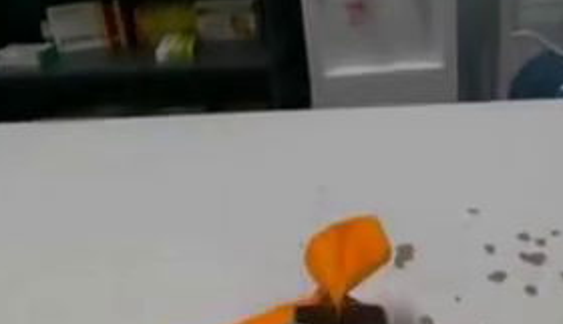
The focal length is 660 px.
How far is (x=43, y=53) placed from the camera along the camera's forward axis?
1584mm

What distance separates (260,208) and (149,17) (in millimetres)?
1365

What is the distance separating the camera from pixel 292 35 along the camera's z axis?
5.103 feet

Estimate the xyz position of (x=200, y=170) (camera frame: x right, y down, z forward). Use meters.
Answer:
(-0.046, 0.004, 0.381)

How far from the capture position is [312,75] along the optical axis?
52.52 inches

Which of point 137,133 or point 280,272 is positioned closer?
point 280,272

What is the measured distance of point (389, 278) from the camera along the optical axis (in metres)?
0.278

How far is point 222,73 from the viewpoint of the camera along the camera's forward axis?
1.438 metres

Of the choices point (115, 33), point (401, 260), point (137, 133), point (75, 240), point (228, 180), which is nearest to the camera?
point (401, 260)

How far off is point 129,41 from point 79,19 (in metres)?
0.129

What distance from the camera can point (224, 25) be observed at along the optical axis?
1.560 m

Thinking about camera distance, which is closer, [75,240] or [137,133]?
[75,240]

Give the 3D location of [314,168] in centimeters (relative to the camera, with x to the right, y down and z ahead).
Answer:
(1.9, 0.3, 36.5)

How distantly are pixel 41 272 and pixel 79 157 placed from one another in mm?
115

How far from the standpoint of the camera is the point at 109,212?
0.355 m

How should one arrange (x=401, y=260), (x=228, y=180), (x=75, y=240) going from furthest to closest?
(x=228, y=180) → (x=75, y=240) → (x=401, y=260)

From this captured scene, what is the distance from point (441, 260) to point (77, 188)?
214 mm

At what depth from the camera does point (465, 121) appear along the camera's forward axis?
0.387 m

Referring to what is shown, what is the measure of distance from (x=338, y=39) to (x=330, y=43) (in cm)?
1.8

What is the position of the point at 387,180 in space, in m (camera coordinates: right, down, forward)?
(0.056, 0.009, 0.344)

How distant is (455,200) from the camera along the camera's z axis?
1.054 feet

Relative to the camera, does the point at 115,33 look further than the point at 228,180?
Yes

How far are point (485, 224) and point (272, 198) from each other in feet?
0.356
